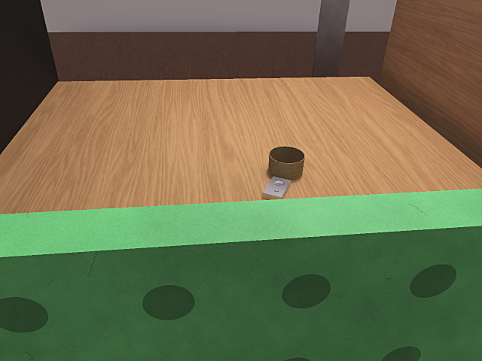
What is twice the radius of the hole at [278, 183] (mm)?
19
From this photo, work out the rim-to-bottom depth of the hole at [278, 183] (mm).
5
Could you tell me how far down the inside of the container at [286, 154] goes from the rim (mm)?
39
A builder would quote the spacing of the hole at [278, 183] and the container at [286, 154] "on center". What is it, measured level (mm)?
65
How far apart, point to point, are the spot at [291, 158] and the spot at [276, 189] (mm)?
122
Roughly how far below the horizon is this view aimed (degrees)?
33
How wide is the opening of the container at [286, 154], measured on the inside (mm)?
70
